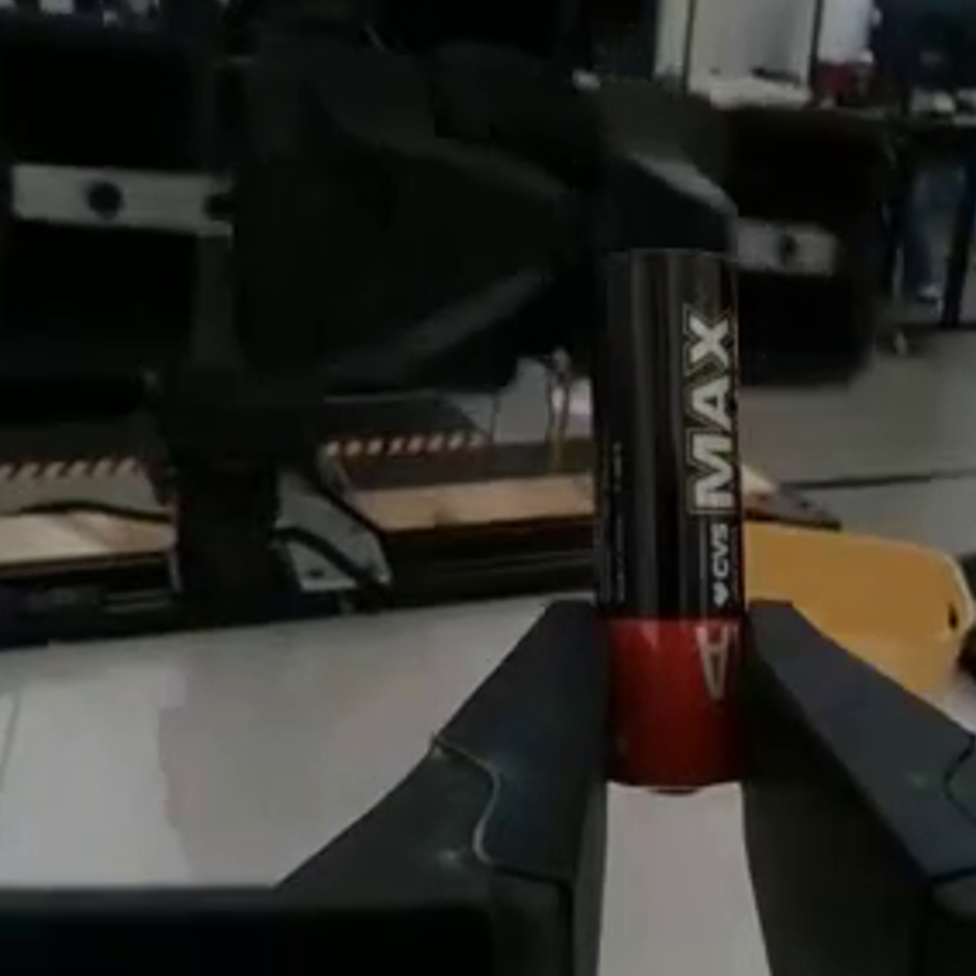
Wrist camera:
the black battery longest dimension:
4.7 cm
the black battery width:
1.3 cm
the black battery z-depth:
9.7 cm
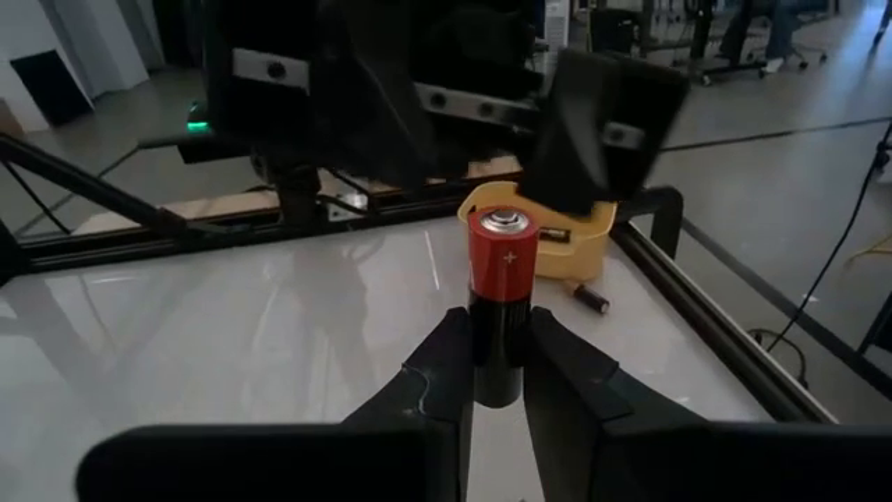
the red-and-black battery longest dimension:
4.6 cm
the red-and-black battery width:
1.3 cm
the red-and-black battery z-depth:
9.3 cm
